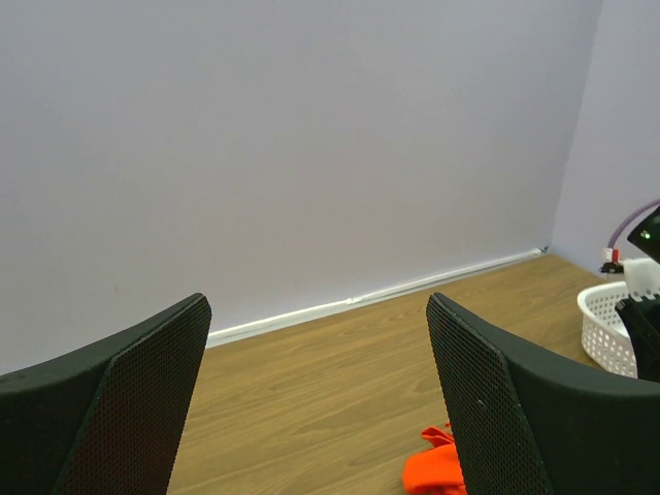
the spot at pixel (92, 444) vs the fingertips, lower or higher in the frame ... lower
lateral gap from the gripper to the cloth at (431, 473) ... right 4.4 inches
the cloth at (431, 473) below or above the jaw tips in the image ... below
